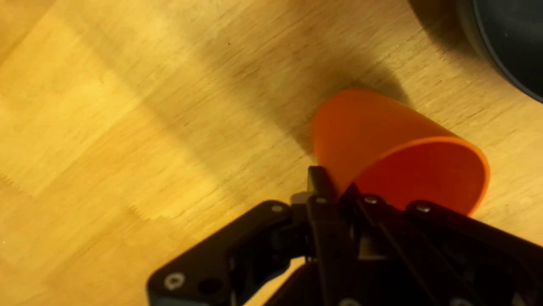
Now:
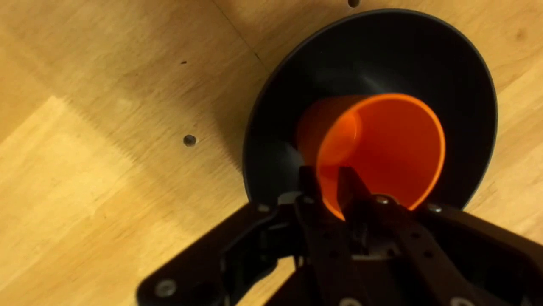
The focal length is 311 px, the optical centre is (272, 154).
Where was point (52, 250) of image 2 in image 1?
[167, 83]
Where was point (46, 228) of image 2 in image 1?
[163, 50]
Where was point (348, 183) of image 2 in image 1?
on the gripper
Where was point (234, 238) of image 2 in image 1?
on the gripper
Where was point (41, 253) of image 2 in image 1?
[155, 84]
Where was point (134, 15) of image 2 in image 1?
out of view
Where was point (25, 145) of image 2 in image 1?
out of view
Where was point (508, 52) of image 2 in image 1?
out of view
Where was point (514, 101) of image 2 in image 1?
out of view
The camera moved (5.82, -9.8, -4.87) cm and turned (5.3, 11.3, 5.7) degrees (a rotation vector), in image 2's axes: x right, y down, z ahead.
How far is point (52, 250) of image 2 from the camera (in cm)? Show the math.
In image 1: (167, 83)
Lens distortion: small
Without the rotation = (167, 83) rotated by (-5.3, -11.3, -5.7) degrees = (89, 122)
Shift in y = 122 - 250 = -128 px
Pixels from centre = 122 - 154 = -32 px
Depth = (focal length · move down - pixels from centre · move ahead) / shift = (311 · (-9.8) - (-32) · (-4.87)) / (-128) = (-3047.8 - 155.84) / (-128) = -3203.64 / (-128) = 25.0 cm
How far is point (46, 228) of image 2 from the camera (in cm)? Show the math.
In image 1: (163, 50)
Lens distortion: small
Without the rotation = (163, 50) rotated by (-5.3, -11.3, -5.7) degrees = (83, 88)
Shift in y = 88 - 228 = -140 px
Pixels from centre = 88 - 154 = -66 px
Depth = (focal length · move down - pixels from centre · move ahead) / shift = (311 · (-9.8) - (-66) · (-4.87)) / (-140) = (-3047.8 - 321.42) / (-140) = -3369.22 / (-140) = 24.1 cm
